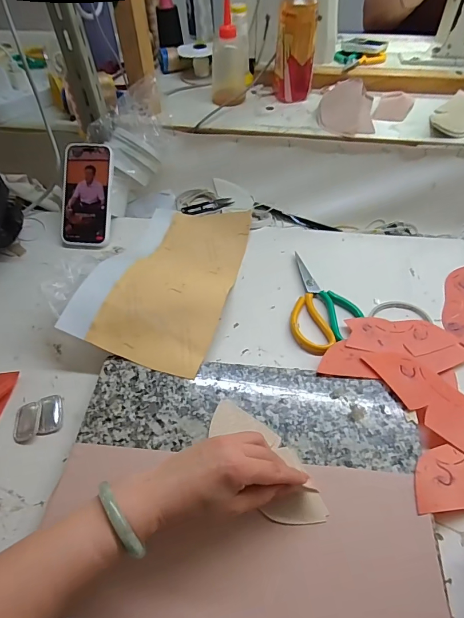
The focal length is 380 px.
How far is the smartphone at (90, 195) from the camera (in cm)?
64.1
